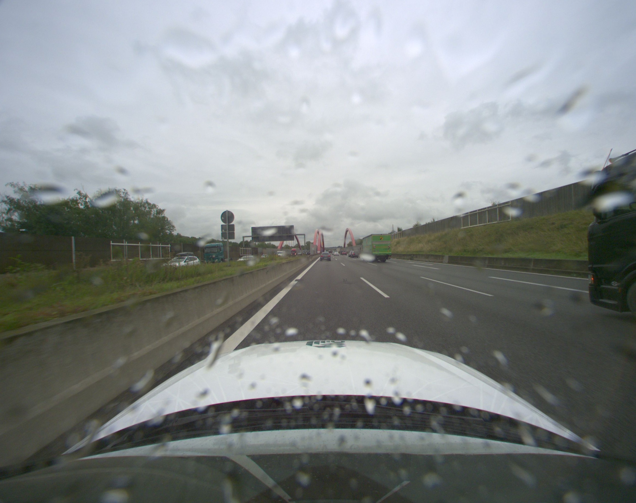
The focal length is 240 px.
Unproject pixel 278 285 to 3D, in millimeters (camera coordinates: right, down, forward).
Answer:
(-2043, 1608, 10949)

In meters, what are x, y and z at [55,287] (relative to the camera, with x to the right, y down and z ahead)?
(-4.91, 0.68, 4.38)

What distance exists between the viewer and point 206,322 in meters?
4.57

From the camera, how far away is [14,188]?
138 feet

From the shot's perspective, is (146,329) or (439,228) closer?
(146,329)

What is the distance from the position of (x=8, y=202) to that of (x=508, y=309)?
212 ft

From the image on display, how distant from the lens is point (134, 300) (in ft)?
10.5

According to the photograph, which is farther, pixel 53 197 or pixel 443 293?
pixel 53 197

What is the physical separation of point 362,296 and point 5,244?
2835cm

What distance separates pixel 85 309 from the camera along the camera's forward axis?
280 cm

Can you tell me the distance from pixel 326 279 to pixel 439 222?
4220cm

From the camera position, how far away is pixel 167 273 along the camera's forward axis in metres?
6.23

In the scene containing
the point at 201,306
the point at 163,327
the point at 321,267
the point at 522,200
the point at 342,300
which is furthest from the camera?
the point at 522,200

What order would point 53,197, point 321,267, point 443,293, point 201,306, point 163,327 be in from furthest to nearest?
point 53,197 → point 321,267 → point 443,293 → point 201,306 → point 163,327

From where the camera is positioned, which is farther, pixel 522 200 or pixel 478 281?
pixel 522 200

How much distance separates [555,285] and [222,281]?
13.0m

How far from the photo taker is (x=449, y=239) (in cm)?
3658

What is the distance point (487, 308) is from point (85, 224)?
56.4 m

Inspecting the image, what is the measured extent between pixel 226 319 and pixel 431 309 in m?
5.05

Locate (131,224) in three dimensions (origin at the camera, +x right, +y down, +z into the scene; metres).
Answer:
(-41.62, -5.54, 52.00)

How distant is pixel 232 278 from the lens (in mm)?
6306

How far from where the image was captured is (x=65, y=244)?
22996mm

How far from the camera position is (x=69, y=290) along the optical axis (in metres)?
4.39
